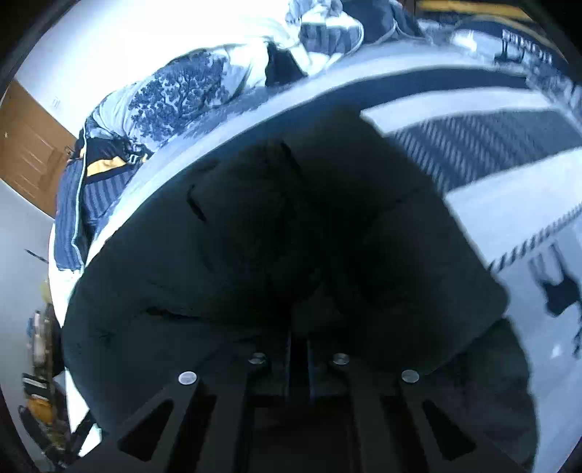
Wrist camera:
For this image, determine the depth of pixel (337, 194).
approx. 0.14m
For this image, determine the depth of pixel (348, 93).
approx. 0.26m
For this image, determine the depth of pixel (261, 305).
approx. 0.13m
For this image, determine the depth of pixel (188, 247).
approx. 0.16m
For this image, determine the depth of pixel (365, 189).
approx. 0.14m
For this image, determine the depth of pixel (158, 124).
approx. 0.45m
